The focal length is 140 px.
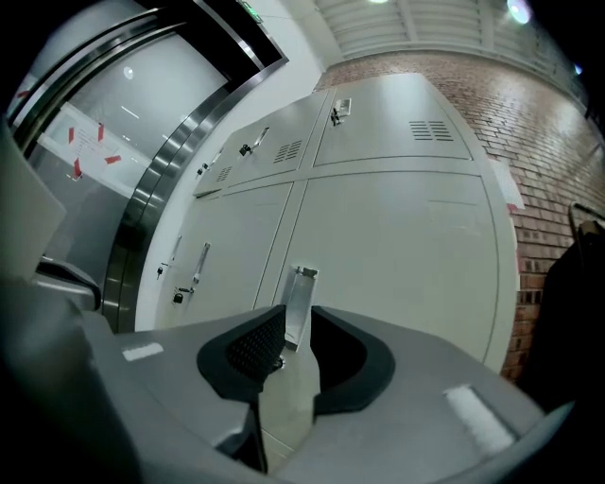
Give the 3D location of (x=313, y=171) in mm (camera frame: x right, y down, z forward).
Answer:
(20, -115, 238)

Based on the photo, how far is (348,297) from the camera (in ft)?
0.467

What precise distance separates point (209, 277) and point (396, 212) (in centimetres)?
36.1

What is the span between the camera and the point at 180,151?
48.2 cm

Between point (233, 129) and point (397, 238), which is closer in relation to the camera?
point (397, 238)

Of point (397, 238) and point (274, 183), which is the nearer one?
point (397, 238)

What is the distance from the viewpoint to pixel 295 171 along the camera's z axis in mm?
262

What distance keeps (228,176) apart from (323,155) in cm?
34.7

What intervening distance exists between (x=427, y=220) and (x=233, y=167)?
536 millimetres

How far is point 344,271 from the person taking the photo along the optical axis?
0.154 metres

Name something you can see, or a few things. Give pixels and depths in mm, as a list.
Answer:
- handle (301, 289): 171 mm

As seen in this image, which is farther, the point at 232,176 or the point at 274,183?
the point at 232,176

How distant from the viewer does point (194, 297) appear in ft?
0.933

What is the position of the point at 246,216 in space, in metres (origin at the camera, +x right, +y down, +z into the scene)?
(-0.116, -0.042, 0.284)

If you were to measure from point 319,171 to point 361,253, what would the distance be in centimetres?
15.7

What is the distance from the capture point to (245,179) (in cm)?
35.5

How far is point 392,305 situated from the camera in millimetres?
119

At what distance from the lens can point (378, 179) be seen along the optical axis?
0.173 metres
